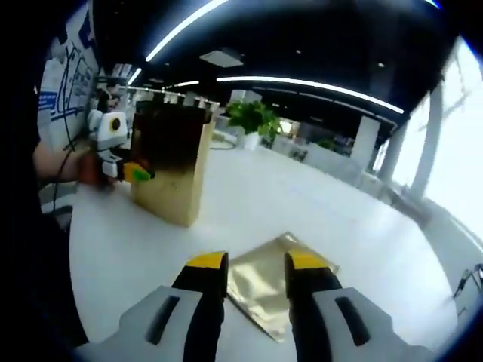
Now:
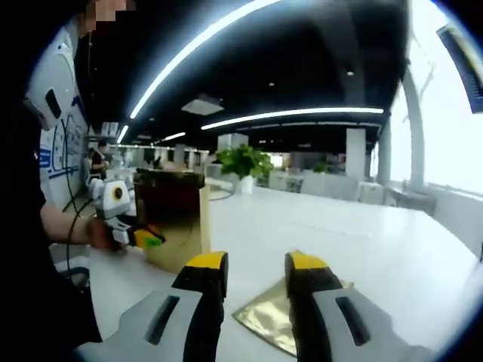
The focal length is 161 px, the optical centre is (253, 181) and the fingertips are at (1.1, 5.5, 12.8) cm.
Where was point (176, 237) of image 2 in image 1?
[167, 176]
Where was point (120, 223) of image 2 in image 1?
[112, 155]
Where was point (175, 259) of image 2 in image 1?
[163, 200]
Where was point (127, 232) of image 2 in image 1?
[117, 164]
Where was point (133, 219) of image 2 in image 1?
[126, 152]
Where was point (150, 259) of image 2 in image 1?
[138, 198]
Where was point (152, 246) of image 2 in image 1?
[141, 181]
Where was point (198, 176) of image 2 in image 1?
[202, 111]
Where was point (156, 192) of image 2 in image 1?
[156, 123]
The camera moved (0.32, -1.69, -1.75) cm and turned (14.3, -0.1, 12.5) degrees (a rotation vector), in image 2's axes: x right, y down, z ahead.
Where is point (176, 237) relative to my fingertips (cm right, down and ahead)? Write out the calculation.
Same point in image 1: (167, 176)
Lens distortion: too large to triangulate
Depth by eye ≈ 20.8 cm
Right of the camera ≈ -11.4 cm
Down from the camera ≈ 8.4 cm
Offset = (right, down, depth) - fingertips = (-11.4, 8.4, 20.8) - (1.1, 5.5, 12.8) = (-12.5, 2.9, 8.0) cm
Between the fingers? no
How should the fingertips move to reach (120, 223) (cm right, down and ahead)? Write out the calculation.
Same point in image 1: (112, 155)
Lens distortion: too large to triangulate
Depth by eye ≈ 20.4 cm
Right of the camera ≈ -23.6 cm
Down from the camera ≈ 7.5 cm
Offset = (right, down, depth) - fingertips = (-23.6, 7.5, 20.4) - (1.1, 5.5, 12.8) = (-24.7, 2.0, 7.6) cm
Between the fingers? no
